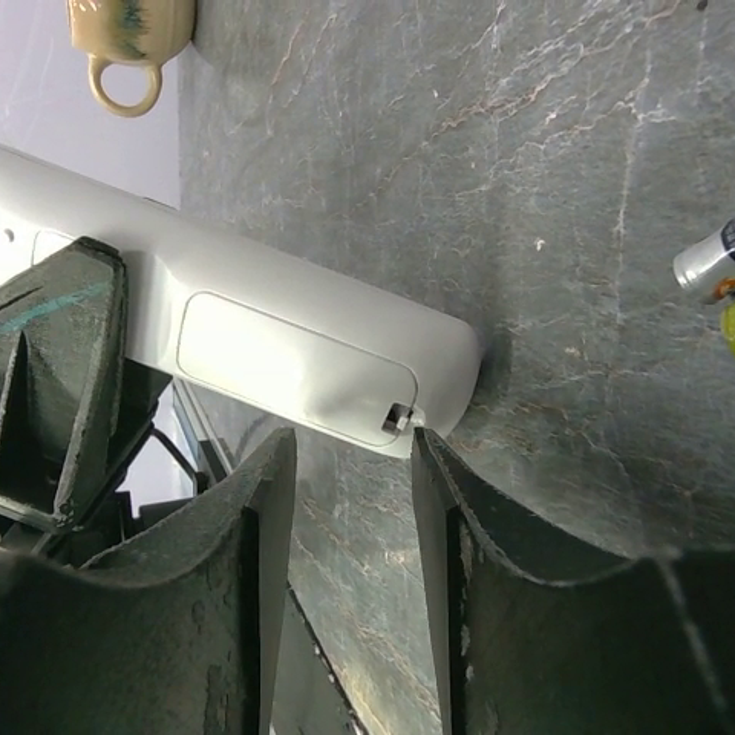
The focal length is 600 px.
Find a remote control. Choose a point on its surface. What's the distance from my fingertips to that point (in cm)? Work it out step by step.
Where the fingertips would meet: at (351, 441), depth ≈ 14.9 cm
Remote control: at (238, 317), depth ≈ 14.6 cm
Forward = object depth − fingertip depth = 14.6 − 14.9 = -0.3 cm
Right of the fingertips ≈ -2.7 cm
Down from the fingertips ≈ -3.1 cm
Straight-line distance = √(forward² + right² + down²) = √((-0.3)² + (-2.7)² + (-3.1)²) = 4.1 cm
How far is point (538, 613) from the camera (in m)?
0.051
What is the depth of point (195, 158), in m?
0.502
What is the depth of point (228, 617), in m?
0.076
